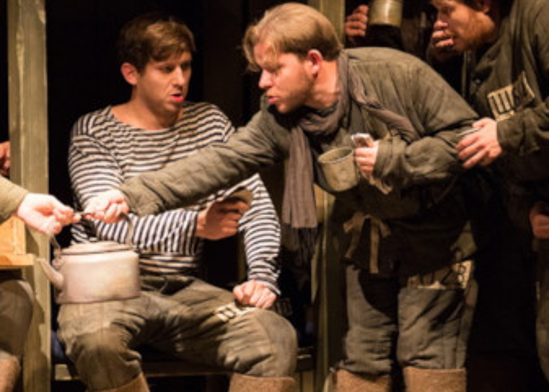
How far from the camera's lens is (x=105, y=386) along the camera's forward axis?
436 inches

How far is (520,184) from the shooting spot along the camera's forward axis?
11.1 metres

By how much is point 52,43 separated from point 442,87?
2.89 m

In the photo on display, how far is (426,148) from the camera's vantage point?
10.8m

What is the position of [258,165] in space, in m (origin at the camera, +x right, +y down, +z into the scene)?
(-0.05, -0.09, 11.40)

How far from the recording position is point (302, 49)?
10992 mm

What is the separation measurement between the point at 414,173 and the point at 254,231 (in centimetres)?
124

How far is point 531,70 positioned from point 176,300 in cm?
144

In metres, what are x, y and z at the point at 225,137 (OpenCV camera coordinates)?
(-0.16, -0.19, 12.09)

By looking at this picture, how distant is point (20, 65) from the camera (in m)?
11.4

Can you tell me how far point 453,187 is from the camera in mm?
11091

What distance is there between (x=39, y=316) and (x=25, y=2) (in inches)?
38.1

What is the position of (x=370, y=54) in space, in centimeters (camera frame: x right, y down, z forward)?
(29, -43, 1131)

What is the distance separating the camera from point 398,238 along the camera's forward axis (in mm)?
11180

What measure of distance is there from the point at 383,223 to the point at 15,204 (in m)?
1.14

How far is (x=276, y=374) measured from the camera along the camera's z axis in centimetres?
1125

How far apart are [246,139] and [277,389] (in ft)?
2.56

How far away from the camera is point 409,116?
11.1 metres
